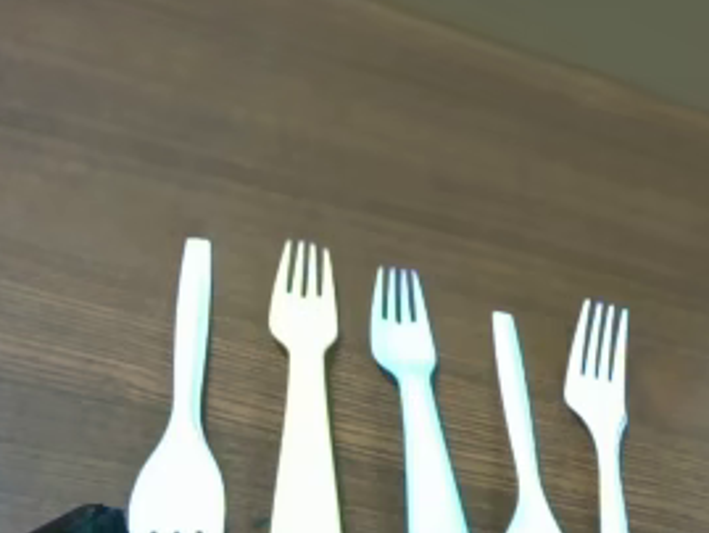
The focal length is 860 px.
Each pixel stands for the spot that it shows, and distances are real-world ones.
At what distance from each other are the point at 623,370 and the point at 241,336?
0.520 ft

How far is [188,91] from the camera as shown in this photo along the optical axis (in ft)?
1.483

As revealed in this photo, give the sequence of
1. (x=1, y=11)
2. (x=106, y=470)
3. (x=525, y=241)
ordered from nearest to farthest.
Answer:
(x=106, y=470) → (x=525, y=241) → (x=1, y=11)

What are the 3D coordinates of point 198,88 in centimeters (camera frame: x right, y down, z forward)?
(-7.5, -9.0, 45.7)

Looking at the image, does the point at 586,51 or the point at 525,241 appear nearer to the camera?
the point at 525,241

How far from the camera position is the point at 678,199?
0.486m

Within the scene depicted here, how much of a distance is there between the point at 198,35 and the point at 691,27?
1.046ft

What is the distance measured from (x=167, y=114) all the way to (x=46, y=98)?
5.1cm

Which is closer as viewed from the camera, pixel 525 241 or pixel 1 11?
pixel 525 241

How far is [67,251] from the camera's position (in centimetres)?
35.0

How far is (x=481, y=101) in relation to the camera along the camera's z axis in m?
0.516

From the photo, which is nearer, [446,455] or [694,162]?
[446,455]

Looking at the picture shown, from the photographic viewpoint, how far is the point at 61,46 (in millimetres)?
457

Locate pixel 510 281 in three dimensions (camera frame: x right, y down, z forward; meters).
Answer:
(0.073, 0.007, 0.393)

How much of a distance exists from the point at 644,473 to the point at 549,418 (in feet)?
0.141

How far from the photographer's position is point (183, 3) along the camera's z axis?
520 millimetres

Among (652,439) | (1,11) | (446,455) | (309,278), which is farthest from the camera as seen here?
(1,11)

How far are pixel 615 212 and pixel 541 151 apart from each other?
0.060 metres

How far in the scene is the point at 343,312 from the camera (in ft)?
1.165

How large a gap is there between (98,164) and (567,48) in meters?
0.333

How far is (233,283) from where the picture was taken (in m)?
0.356

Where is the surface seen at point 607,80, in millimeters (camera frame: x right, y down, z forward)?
(179, -133, 586)

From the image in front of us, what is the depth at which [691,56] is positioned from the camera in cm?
56.5
